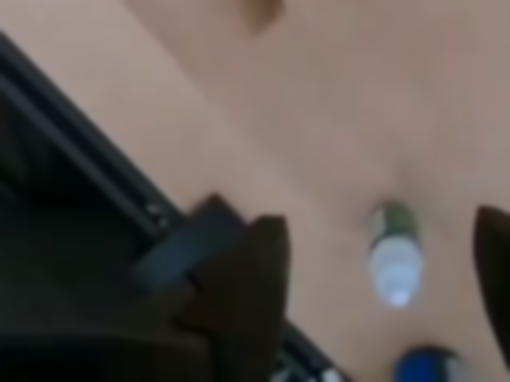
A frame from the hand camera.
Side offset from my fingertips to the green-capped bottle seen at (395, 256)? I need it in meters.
0.010m to the right.
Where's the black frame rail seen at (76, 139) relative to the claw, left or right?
Left, that's it.
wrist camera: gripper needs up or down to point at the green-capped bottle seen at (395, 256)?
Should be down.
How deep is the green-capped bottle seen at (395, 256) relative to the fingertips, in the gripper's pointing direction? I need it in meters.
0.056m from the fingertips.
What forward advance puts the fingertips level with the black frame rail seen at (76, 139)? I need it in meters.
Still 0.090m.
